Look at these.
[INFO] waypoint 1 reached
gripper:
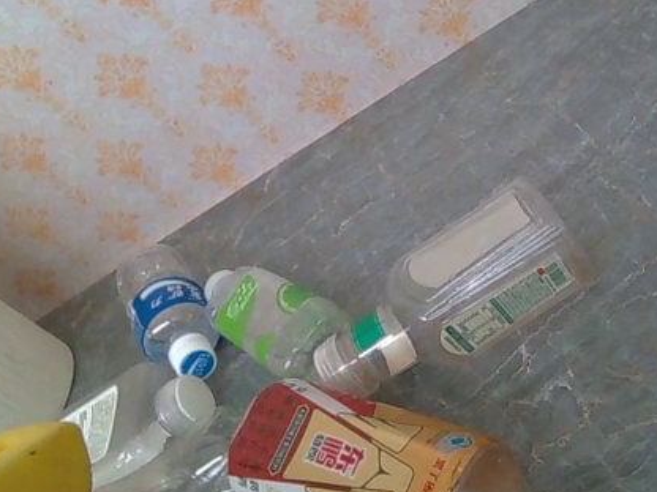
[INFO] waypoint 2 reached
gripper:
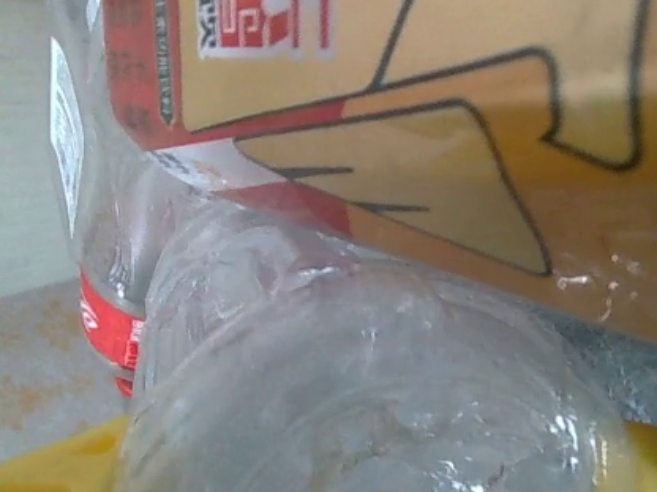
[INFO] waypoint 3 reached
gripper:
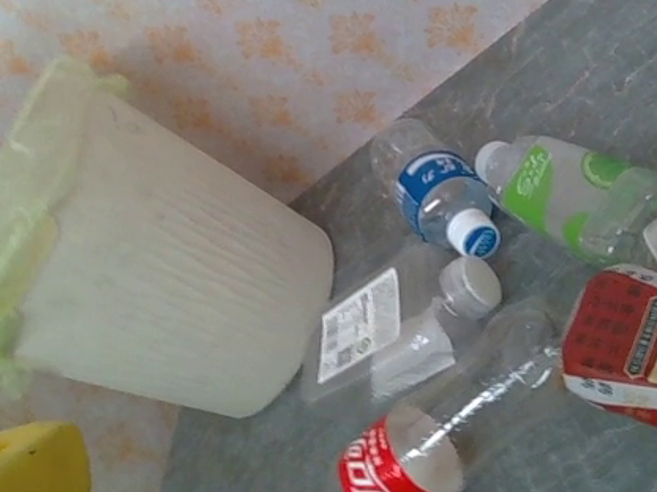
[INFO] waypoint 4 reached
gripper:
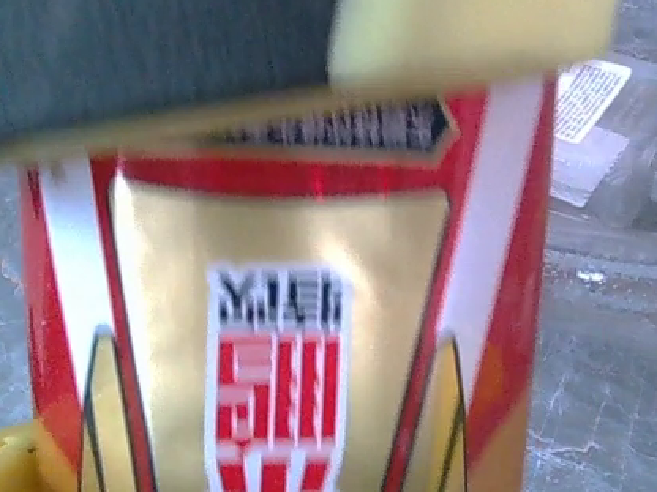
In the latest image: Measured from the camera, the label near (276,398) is 2.5 in away.
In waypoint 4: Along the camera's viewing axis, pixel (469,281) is 2.5 in out.
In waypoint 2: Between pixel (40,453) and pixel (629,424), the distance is 3.1 in.
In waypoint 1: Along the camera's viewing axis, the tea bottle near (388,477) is 10.5 in out.
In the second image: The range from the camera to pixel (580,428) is 3.1 in.
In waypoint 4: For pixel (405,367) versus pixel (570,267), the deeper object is pixel (570,267).
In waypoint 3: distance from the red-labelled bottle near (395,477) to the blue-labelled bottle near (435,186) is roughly 7.6 in
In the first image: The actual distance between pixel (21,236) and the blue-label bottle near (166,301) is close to 12.8 in.
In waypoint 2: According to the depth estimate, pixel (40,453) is 3.3 in from the camera.
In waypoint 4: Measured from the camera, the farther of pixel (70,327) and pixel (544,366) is pixel (544,366).
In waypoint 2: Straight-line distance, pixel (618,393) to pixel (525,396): 1.8 in.
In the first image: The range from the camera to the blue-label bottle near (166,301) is 19.4 in.
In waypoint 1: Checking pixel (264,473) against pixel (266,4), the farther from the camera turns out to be pixel (266,4).
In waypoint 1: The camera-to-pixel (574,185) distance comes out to 15.0 in.
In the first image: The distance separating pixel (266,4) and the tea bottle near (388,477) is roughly 17.0 in.
